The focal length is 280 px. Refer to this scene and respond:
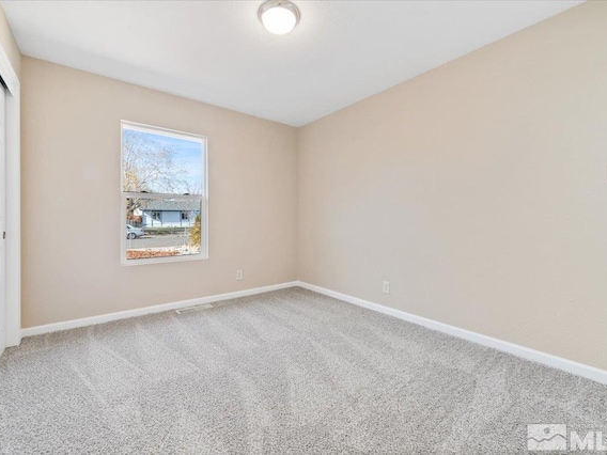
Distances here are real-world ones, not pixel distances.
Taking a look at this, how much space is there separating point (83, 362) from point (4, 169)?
1684mm

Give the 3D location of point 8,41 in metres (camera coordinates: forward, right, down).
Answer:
(2.00, -2.18, -1.37)

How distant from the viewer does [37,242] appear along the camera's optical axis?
248cm

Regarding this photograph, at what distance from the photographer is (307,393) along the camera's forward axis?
174 centimetres

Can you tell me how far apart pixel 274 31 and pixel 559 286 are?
2761mm

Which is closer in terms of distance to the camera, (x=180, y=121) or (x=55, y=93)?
(x=55, y=93)

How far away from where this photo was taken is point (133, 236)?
302 centimetres

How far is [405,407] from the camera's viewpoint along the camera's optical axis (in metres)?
1.63

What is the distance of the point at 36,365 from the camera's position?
6.52ft

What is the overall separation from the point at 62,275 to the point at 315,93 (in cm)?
322

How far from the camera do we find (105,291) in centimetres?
283

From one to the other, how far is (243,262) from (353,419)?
2650mm

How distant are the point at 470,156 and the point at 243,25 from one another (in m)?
2.16

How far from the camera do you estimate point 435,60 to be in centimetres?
259

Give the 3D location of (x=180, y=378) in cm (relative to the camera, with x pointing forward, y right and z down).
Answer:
(188, -84, 103)

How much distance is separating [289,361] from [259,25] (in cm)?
256

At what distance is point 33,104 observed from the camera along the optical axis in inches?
96.2

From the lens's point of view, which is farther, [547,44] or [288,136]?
[288,136]

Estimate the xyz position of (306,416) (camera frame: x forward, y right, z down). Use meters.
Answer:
(1.54, 0.01, 1.04)

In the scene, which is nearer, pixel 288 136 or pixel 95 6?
pixel 95 6

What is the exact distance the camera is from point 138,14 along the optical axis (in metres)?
1.98

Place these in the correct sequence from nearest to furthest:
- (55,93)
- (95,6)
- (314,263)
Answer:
(95,6) < (55,93) < (314,263)

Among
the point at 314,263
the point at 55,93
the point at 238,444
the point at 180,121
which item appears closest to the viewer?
the point at 238,444
